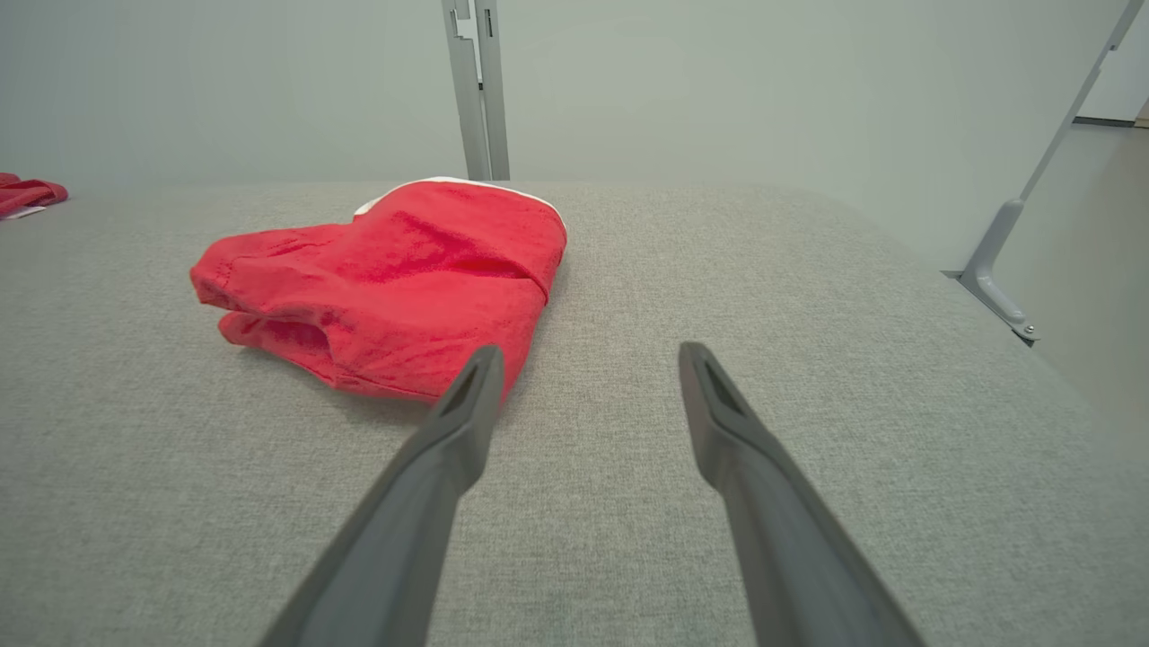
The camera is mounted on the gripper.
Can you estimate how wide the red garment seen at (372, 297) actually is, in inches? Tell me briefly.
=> The estimated width of the red garment seen at (372, 297) is 6.8 inches.
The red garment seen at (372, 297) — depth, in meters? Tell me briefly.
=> The z-distance from the camera to the red garment seen at (372, 297) is 0.208 meters.
